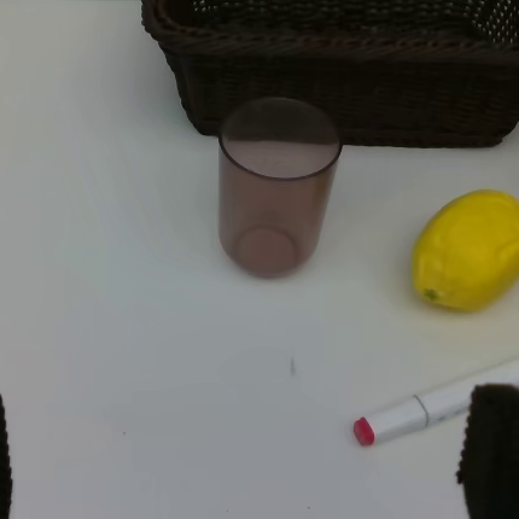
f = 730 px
Down or up: in the picture, where is the yellow lemon compared with the dark basket at (x=427, y=42)?
down

With the translucent brownish cup as reference, answer right or left: where is the yellow lemon in the image?
right

The dark basket at (x=427, y=42) stays where it is. Does the translucent brownish cup need to be moved left or right to reach it?
right

